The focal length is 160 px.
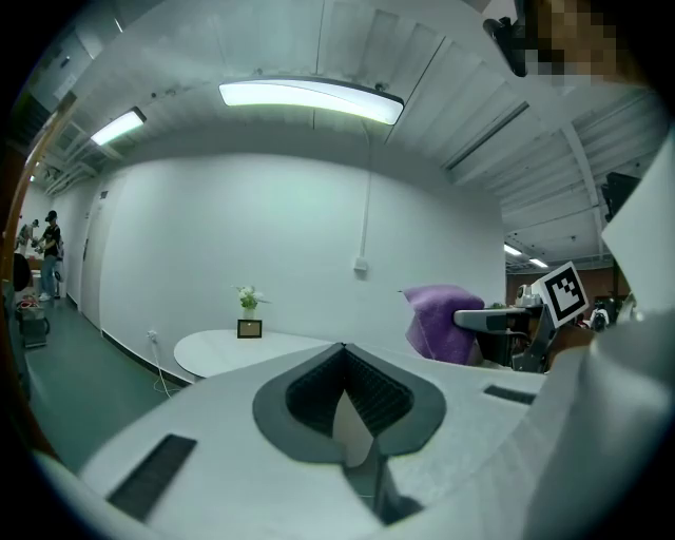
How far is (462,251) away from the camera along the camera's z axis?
1.433m

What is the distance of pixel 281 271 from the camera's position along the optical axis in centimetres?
109.1

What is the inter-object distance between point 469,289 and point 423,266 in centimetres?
70.8

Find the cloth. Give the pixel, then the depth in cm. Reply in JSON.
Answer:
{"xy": [440, 322], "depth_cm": 20.7}

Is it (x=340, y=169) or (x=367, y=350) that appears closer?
(x=367, y=350)

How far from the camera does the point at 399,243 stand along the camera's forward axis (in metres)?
1.286

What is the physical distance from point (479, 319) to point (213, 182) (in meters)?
1.688

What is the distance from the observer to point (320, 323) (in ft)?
3.651

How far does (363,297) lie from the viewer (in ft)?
3.912

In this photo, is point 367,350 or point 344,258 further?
point 344,258

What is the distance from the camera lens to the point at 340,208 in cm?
120.6

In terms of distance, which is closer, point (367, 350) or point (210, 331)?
point (367, 350)

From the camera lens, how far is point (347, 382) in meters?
0.097

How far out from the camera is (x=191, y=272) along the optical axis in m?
0.956

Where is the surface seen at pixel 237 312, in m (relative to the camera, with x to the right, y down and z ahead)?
(-0.735, 0.328, 1.009)

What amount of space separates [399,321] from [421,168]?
60.79 inches

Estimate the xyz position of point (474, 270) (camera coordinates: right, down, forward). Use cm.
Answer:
(148.5, 3.6, 145.7)

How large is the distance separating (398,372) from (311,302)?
1094mm
